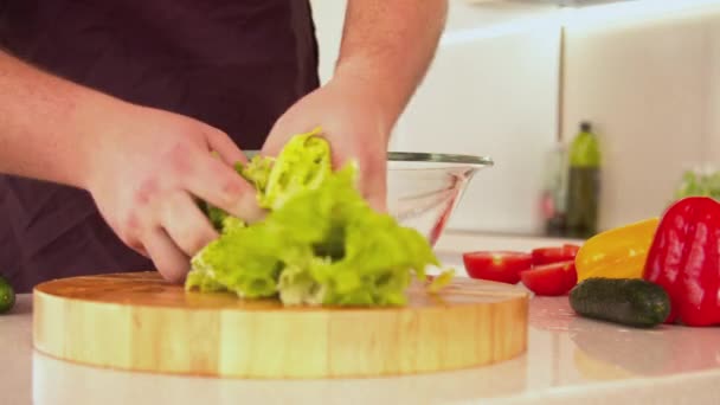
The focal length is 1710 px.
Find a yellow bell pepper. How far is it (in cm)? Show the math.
Pixel: (617, 251)
Edges: (577, 270), (659, 222)
Span in the image = sqrt((659 - 577)^2 + (270 - 222)^2) = 95 px
True span ≈ 9.2 cm
Depth = focal length * true span / span in the image = 1710 * 9.2 / 95 = 165.6 cm
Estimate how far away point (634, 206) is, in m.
3.139
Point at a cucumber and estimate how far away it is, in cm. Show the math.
Pixel: (621, 301)
Edges: (570, 295), (669, 307)
Span in the image = sqrt((669 - 570)^2 + (307 - 295)^2) = 100 px
True span ≈ 8.5 cm
Depth = focal length * true span / span in the image = 1710 * 8.5 / 100 = 145.3 cm
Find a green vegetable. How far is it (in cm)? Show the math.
Pixel: (312, 238)
Edges: (217, 226), (435, 257)
Span in the image = sqrt((435 - 217)^2 + (257 - 226)^2) = 220 px
True span ≈ 15.4 cm
Depth = focal length * true span / span in the image = 1710 * 15.4 / 220 = 119.7 cm
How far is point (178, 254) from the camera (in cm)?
132.6
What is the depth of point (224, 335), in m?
1.195
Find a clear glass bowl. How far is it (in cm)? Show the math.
Pixel: (425, 188)
Edges: (248, 155), (492, 165)
Span in the image = sqrt((492 - 248)^2 + (165 - 155)^2) = 244 px
True span ≈ 22.1 cm
Depth = focal length * true span / span in the image = 1710 * 22.1 / 244 = 154.9 cm
